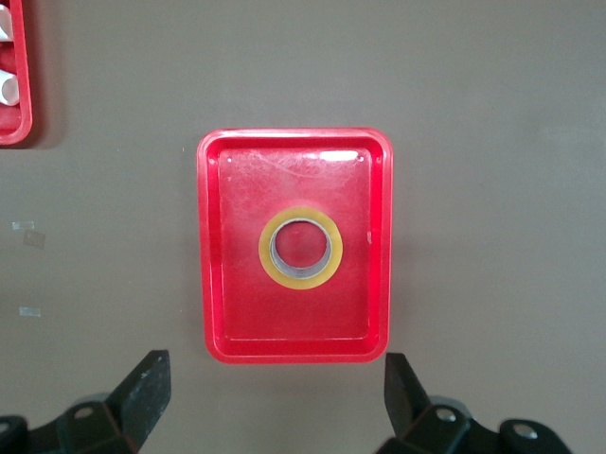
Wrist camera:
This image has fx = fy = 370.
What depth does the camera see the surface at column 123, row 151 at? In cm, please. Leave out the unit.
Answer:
51.9
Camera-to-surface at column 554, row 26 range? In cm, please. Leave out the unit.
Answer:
49.8
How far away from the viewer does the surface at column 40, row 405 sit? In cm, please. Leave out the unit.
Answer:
56.7
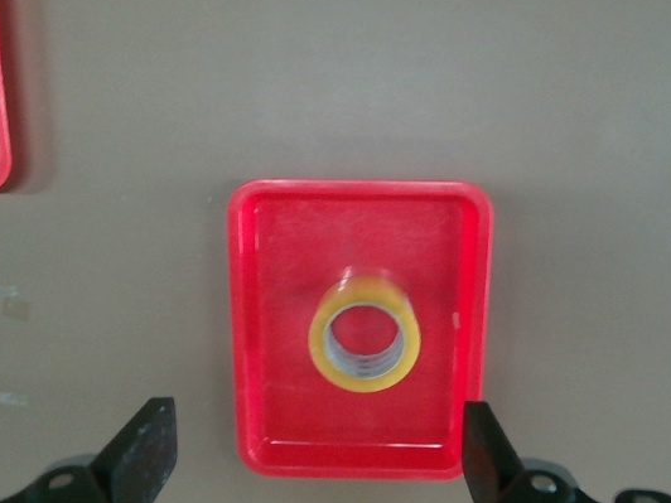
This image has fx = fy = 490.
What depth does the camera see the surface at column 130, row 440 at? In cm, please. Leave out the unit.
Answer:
12.7
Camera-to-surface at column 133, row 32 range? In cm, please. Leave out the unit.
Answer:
48.7
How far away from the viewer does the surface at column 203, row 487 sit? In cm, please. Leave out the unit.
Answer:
60.0
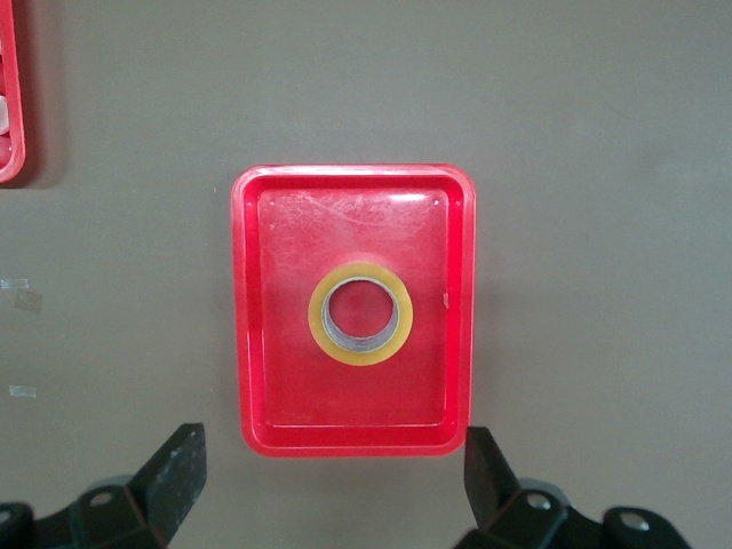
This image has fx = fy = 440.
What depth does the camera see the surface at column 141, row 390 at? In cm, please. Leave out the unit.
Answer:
53.3
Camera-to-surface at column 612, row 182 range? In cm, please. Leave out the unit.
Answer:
50.5
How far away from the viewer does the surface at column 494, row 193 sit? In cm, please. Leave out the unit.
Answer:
50.6
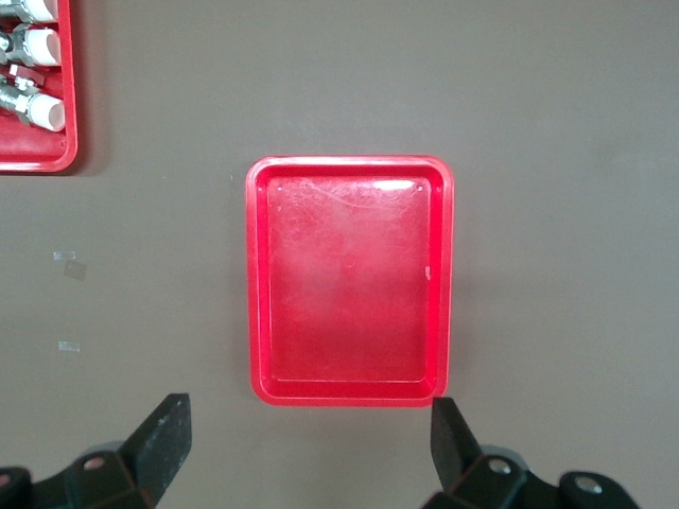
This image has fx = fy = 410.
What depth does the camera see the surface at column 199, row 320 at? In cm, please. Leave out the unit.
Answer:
57.6
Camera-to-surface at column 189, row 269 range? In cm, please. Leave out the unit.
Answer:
56.8
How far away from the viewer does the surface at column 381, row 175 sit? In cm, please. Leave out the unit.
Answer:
54.2
